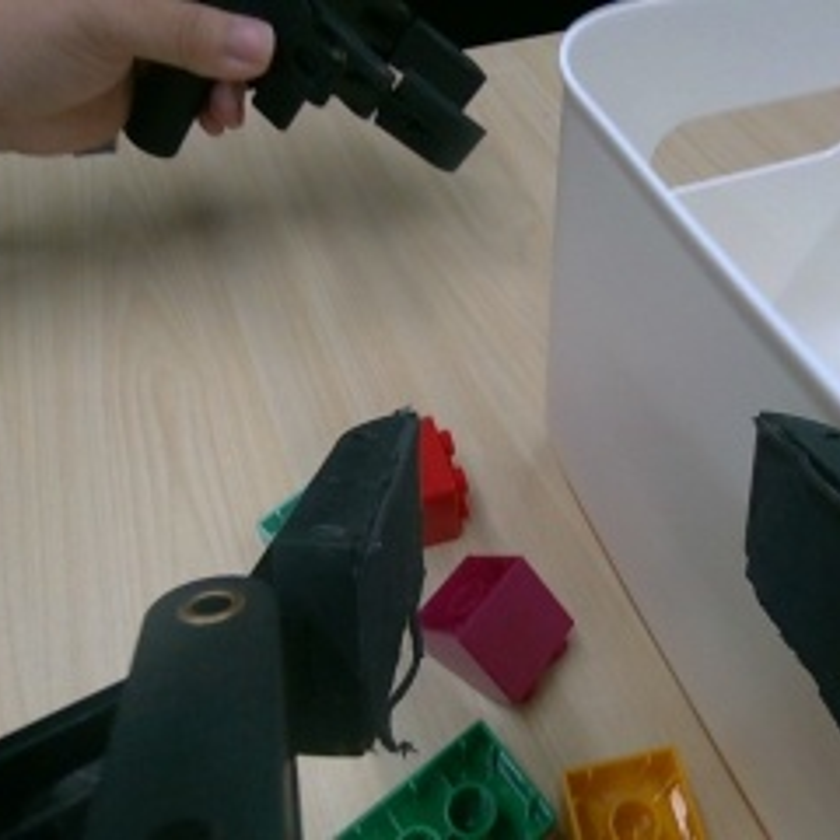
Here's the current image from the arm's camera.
Width across the magenta brick at (498, 621), please. [cm] Format: JSON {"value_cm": 4.3}
Estimate the distance that separates the red brick at (439, 481) and the magenta brick at (498, 621). [cm] Format: JSON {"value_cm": 4.9}
How far from the camera would you say the red brick at (439, 481) is in cm? Format: JSON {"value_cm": 24.0}
